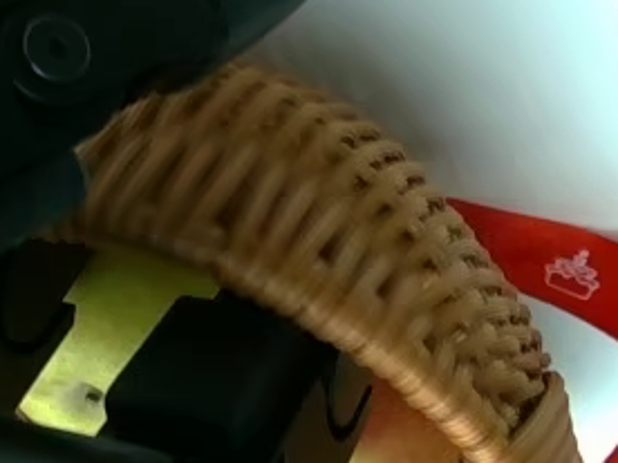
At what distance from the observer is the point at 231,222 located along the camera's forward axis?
117 millimetres

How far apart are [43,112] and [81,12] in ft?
0.035

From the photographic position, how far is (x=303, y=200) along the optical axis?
0.122m

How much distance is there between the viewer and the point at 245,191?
0.391 ft

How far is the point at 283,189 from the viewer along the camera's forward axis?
0.399 ft

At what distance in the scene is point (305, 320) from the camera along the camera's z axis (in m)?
0.118

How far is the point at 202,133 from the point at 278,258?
20mm

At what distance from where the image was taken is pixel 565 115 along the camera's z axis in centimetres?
19.1

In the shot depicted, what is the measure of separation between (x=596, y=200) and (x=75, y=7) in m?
0.154

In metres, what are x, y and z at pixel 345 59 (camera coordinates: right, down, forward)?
(0.008, -0.037, 0.194)

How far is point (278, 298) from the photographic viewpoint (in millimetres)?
116

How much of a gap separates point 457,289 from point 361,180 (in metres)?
0.022

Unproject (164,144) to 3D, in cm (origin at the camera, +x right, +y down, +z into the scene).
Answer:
(-1.9, -1.2, 11.8)

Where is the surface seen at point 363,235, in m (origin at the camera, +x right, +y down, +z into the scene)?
(0.008, 0.001, 0.126)

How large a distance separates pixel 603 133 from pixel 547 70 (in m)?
0.020

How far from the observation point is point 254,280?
116 mm

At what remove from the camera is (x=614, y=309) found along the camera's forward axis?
18.3 centimetres
